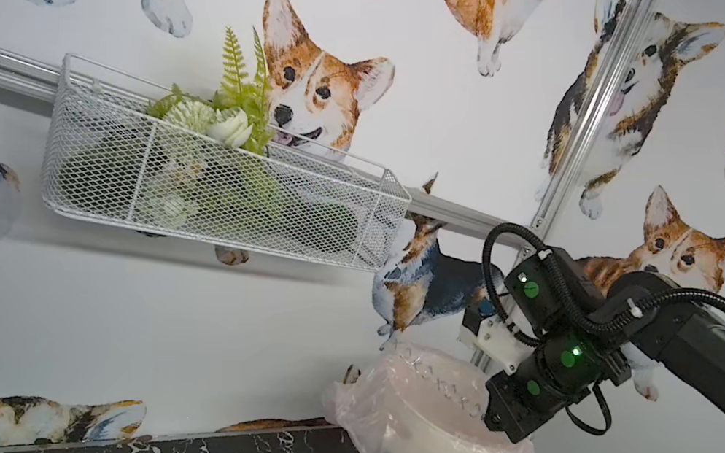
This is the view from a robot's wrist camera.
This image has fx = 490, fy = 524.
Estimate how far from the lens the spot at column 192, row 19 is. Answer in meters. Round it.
The camera's distance to the spot at column 192, row 19 comes out to 0.60 m.

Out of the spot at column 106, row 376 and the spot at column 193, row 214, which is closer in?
Of the two, the spot at column 106, row 376 and the spot at column 193, row 214, the one nearest the camera is the spot at column 193, row 214.

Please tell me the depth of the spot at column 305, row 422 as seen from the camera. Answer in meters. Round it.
The distance between the lens and the spot at column 305, row 422 is 0.87 m.

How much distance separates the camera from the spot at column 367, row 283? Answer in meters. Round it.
The spot at column 367, row 283 sits 0.85 m from the camera.

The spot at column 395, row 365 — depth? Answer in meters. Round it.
Looking through the camera, the spot at column 395, row 365 is about 0.61 m away.

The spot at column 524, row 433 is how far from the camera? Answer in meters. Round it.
The z-distance from the camera to the spot at column 524, row 433 is 0.46 m.

